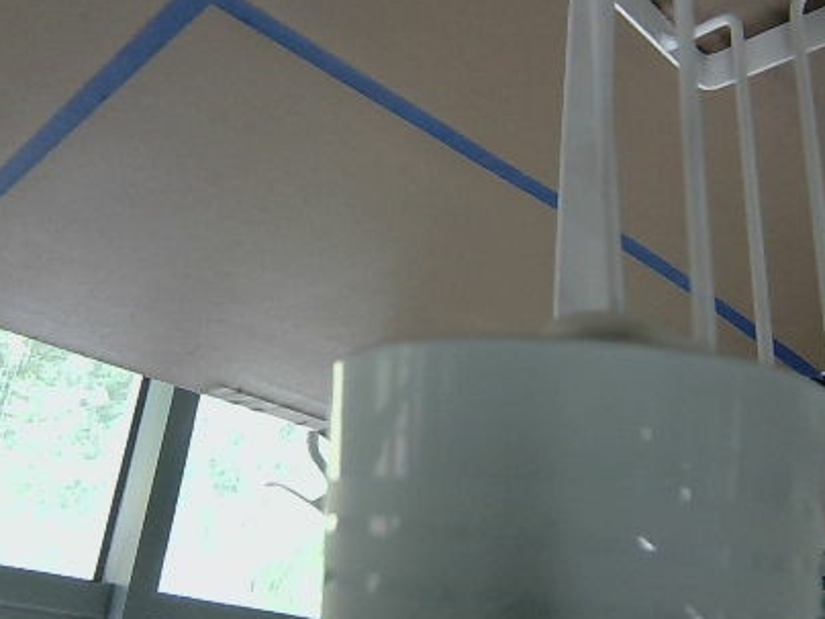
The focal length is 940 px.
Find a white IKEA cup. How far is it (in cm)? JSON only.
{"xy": [578, 526], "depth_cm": 9.2}
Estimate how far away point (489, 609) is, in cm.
9.3
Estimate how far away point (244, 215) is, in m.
0.449
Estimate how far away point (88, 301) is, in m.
0.566
